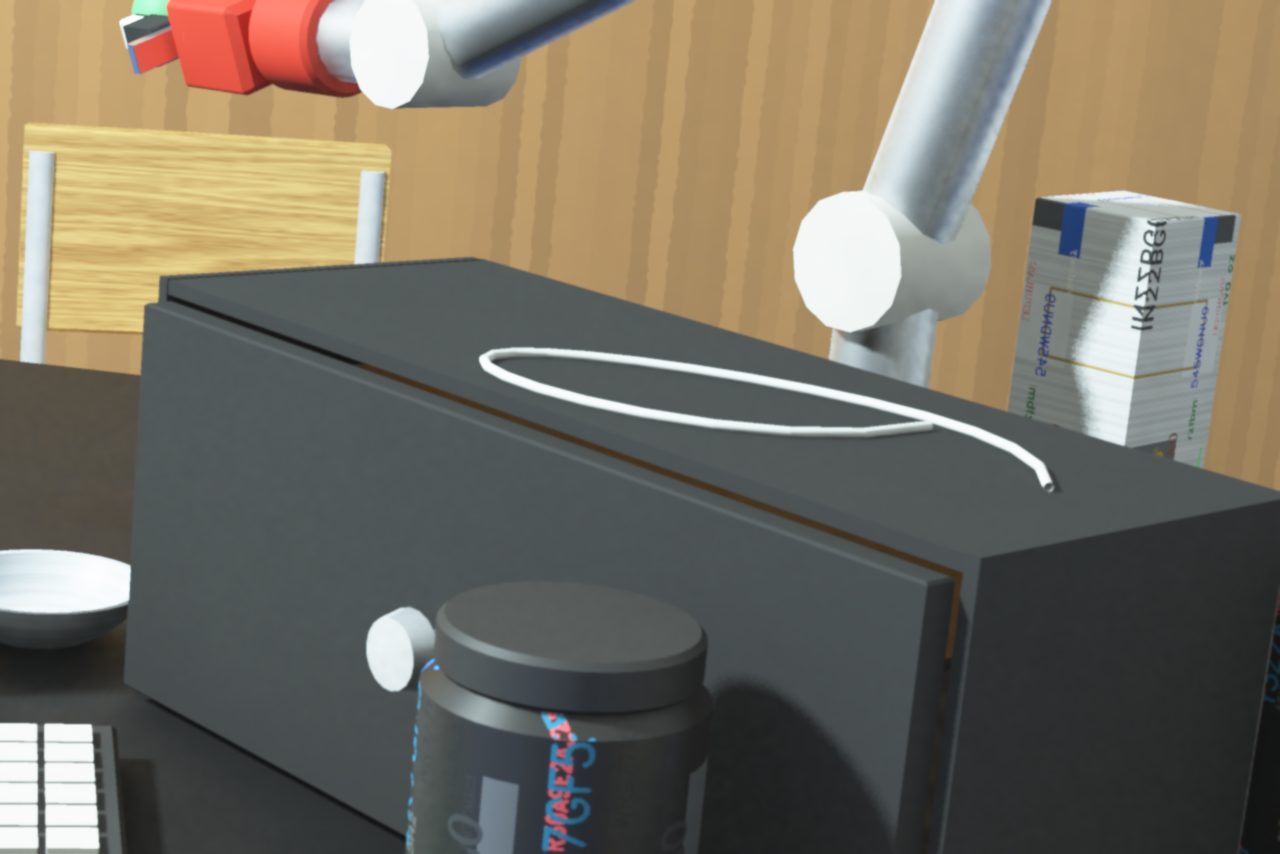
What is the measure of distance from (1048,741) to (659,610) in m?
0.120

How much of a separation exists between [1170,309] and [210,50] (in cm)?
56.5

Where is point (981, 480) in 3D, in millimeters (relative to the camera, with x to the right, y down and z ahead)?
(105, 16, 813)

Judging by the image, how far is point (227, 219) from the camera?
3.094 metres

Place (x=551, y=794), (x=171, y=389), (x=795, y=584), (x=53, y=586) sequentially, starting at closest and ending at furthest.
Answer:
(x=551, y=794) → (x=795, y=584) → (x=171, y=389) → (x=53, y=586)

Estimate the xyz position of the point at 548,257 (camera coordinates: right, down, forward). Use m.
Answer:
(-0.144, -0.266, 4.172)

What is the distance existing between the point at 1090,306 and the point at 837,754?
50.3cm

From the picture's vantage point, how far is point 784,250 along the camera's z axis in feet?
13.993

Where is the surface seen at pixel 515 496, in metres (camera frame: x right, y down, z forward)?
(-0.040, 0.022, 0.846)

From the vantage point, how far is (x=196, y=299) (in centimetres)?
98.6

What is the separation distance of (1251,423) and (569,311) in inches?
145.53

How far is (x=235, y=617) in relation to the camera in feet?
3.166

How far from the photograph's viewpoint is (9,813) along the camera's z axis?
2.836ft

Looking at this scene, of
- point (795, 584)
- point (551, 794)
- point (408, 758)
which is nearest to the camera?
point (551, 794)

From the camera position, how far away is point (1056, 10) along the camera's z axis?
14.034 feet

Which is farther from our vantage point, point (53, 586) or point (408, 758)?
point (53, 586)

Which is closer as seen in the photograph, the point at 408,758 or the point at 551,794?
the point at 551,794

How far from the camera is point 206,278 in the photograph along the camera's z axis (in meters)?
1.008

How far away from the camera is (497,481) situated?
85.1cm

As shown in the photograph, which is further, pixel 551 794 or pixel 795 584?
pixel 795 584

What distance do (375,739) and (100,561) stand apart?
0.259m

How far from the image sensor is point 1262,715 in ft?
2.824

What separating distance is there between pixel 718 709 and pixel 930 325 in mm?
439
